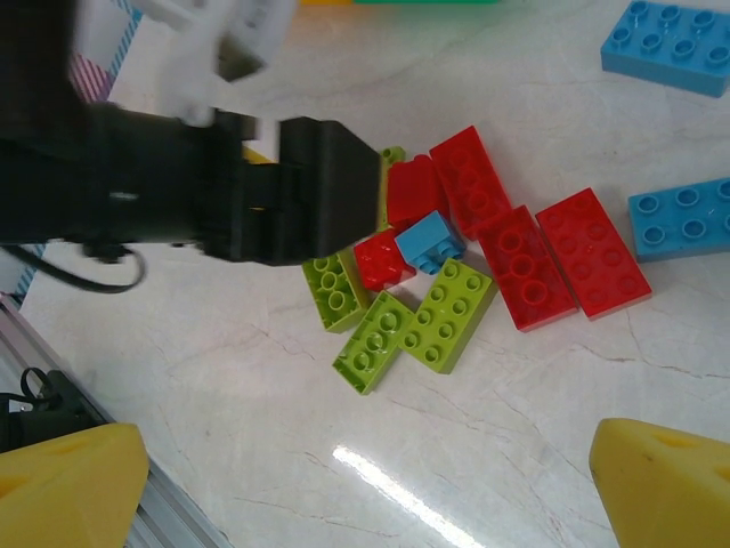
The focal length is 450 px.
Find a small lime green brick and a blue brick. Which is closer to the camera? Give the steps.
Small lime green brick: at (333, 279), depth ≈ 32.0 cm
Blue brick: at (682, 222), depth ≈ 21.3 cm
Compare the depths: 21.3 < 32.0
Closer to the camera: blue brick
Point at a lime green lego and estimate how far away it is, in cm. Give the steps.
Location: (441, 328)
Endpoints: (422, 362), (474, 271)
Size in pixels = √((474 − 422)² + (362 − 271)²) = 105 px
True size ≈ 6.1 cm
Distance from the camera = focal length × true size ÷ size in pixels = 450 × 6.1 ÷ 105 = 26.1 cm
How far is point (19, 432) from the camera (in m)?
0.392
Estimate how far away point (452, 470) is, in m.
0.263
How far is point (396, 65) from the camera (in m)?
0.351
